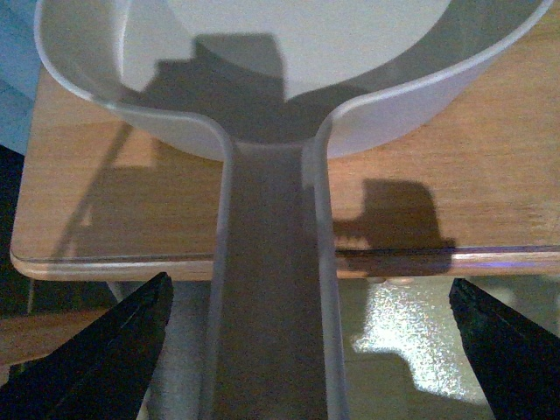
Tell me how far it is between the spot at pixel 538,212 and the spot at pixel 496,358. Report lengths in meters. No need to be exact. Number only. 0.09
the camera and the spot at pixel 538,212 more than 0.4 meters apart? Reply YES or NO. NO
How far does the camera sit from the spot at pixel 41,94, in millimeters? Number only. 196
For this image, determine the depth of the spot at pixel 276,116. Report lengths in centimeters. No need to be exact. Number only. 18
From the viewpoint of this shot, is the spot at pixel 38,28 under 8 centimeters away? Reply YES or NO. NO
